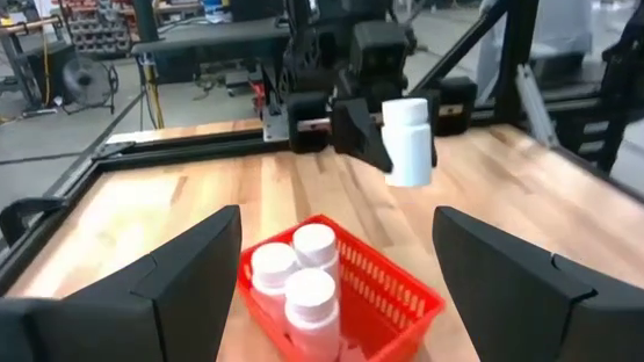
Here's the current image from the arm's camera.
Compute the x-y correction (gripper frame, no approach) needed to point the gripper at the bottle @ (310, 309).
left: 7 mm / down: 132 mm
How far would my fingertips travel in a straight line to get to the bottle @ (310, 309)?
approximately 173 mm
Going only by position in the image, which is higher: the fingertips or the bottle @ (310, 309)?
the fingertips
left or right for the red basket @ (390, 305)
right
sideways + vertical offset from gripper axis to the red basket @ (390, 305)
right: 61 mm / down: 169 mm
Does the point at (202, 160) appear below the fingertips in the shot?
no
